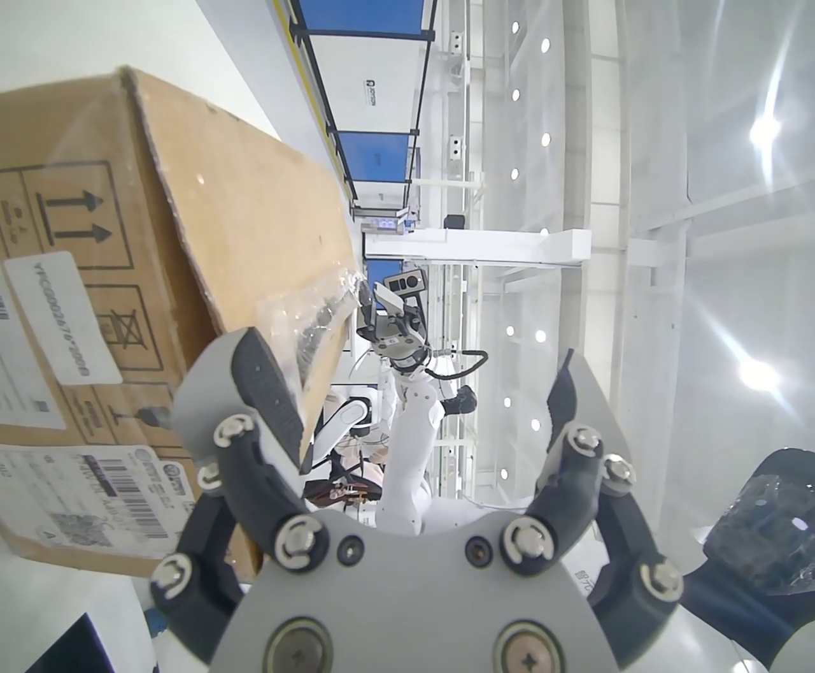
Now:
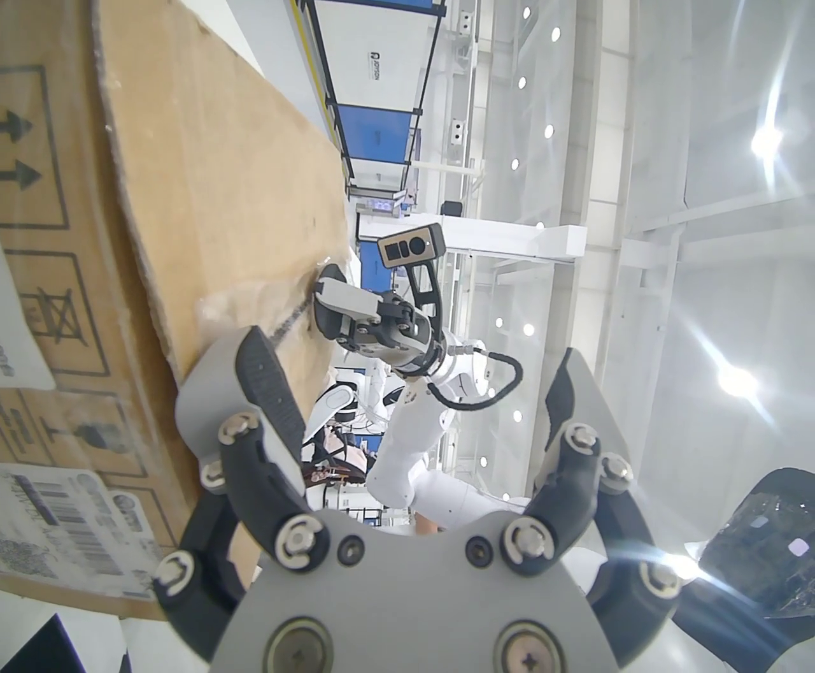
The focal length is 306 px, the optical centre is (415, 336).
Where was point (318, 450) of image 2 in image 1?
[335, 467]
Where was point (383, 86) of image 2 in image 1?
[380, 111]
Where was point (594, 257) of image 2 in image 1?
[601, 259]
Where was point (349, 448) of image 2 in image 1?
[365, 464]
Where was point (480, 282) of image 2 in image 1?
[488, 291]
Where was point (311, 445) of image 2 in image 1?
[327, 462]
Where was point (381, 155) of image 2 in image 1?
[382, 175]
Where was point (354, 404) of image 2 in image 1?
[368, 418]
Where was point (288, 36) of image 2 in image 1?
[287, 72]
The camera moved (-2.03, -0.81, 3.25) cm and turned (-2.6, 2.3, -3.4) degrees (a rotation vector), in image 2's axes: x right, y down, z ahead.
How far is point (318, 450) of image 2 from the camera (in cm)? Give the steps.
Match in image 1: (335, 467)
Lens distortion: small
Without the rotation = (335, 467) rotated by (2.6, -2.3, 3.4) degrees = (316, 447)
Parallax in y = 447 - 450 = -3 px, too small to triangulate
Estimated depth ≈ 255.3 cm
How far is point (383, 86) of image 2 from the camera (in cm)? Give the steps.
Match in image 1: (380, 111)
Lens distortion: too large to triangulate
Estimated depth ≈ 305.8 cm
